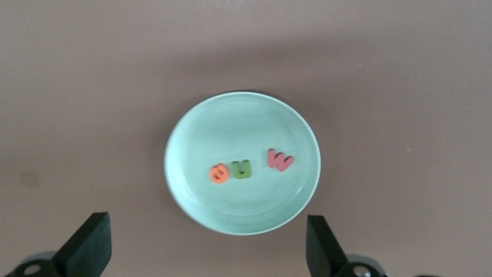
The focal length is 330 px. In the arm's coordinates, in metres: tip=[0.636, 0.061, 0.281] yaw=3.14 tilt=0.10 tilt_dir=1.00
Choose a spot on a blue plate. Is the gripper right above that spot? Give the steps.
Blue plate: pixel (243, 158)
Spot straight below the gripper: (234, 104)
Gap right in the image: about 0.011 m
Gap up in the image: about -0.075 m
Image right, in the arm's axes = (cos(yaw), sin(yaw)) = (cos(3.14), sin(3.14)) = (-1.000, 0.002)
Image up, in the arm's axes = (-sin(yaw), cos(yaw)) = (-0.002, -1.000)
Move = gap right * image right + gap up * image up = 0.011 * (-1.000, 0.002) + (-0.075) * (-0.002, -1.000) = (-0.011, 0.075) m
New position = tip + move = (0.636, 0.061) + (-0.011, 0.075) = (0.625, 0.136) m
Distance to move = sqrt((-0.011)^2 + 0.075^2) = 0.076 m
Lined up (within 0.02 m)? 0.076 >= 0.02, so no
